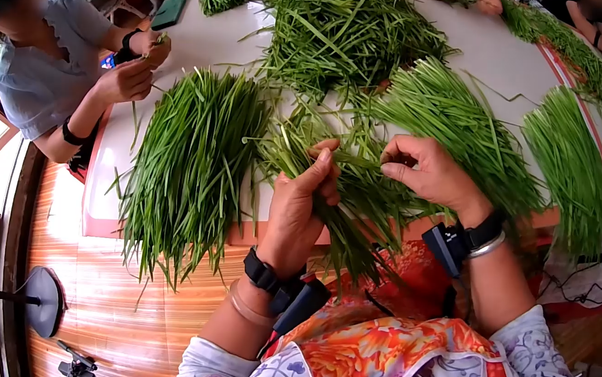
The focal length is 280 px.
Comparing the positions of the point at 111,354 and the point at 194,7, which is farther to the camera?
the point at 111,354

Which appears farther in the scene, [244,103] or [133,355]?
[133,355]

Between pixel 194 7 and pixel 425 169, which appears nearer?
pixel 425 169

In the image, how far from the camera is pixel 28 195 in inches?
50.57

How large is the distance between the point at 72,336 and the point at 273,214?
1.539 m

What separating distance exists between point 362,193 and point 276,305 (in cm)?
20.1

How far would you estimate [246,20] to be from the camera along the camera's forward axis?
1.955 ft

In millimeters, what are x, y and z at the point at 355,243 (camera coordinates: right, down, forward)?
(73, 73, 363)

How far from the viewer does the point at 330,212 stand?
0.343 meters

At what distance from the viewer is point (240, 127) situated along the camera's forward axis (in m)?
0.430

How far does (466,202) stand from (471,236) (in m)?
0.048

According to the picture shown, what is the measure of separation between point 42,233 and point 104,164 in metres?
1.513

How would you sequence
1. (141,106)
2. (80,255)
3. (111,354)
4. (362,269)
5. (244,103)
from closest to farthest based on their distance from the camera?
(362,269) → (244,103) → (141,106) → (111,354) → (80,255)

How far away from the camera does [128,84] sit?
0.419 m

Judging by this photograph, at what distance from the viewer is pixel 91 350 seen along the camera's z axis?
3.086 feet

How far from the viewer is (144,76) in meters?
0.441

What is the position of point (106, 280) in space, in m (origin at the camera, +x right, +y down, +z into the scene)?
(-0.953, 0.459, 1.091)

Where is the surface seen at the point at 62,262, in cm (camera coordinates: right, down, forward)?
(-137.0, 43.0, 113.9)

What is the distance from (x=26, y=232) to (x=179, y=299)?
4.480 ft

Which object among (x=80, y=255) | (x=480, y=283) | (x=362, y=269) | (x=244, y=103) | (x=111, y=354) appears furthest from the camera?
(x=80, y=255)

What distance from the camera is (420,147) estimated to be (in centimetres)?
30.2

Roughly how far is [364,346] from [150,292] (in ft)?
3.682

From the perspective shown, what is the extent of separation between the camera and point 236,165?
410 mm
